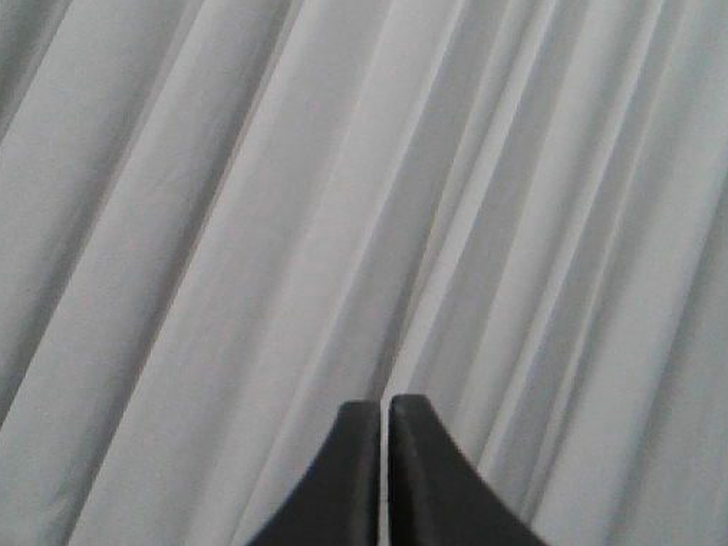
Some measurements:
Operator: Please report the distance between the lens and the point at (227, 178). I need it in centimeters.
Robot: The depth is 83.3 centimeters.
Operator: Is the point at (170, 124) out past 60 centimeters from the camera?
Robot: Yes
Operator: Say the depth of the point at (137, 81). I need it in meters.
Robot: 0.822 meters, roughly.
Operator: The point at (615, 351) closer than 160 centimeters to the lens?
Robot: Yes
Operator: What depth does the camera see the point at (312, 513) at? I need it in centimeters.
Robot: Maybe 8.1 centimeters.
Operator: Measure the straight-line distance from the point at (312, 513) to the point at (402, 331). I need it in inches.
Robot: ~30.1 inches
